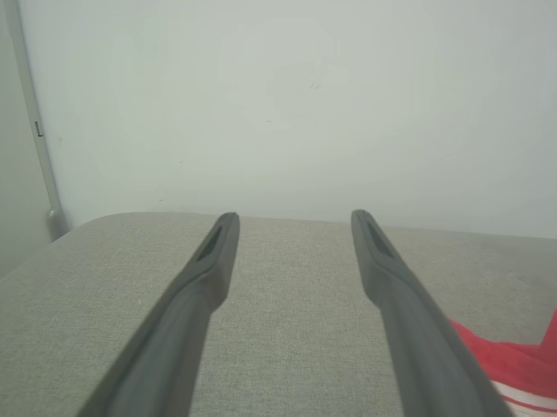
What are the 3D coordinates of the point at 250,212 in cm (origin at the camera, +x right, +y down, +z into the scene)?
(-7.5, 0.9, 78.4)

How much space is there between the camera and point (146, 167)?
755 millimetres

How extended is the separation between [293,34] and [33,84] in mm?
611

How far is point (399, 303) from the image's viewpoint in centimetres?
6.7

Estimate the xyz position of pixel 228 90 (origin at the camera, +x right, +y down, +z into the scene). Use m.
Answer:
(-0.114, -0.274, 0.662)

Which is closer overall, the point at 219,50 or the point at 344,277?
the point at 344,277

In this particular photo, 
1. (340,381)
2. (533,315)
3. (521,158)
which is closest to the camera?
(340,381)

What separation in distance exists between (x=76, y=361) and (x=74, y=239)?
266 mm

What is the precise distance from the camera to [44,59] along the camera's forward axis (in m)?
0.657

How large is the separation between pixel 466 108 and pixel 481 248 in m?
0.364

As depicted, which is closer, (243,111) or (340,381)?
(340,381)

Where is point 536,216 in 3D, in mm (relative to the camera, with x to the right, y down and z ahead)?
(743, 24, 734)

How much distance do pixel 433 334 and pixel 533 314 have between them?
407mm

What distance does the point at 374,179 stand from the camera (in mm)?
721

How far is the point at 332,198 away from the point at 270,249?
1.181ft

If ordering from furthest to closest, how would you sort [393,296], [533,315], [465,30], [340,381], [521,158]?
[521,158] > [465,30] > [533,315] > [340,381] > [393,296]

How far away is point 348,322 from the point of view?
1.017 ft

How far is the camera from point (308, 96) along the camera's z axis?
653mm

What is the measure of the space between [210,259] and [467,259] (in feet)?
1.599

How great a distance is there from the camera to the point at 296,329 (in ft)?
0.987

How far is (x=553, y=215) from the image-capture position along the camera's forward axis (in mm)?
731

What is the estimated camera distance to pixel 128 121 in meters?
0.707

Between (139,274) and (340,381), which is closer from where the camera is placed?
(340,381)
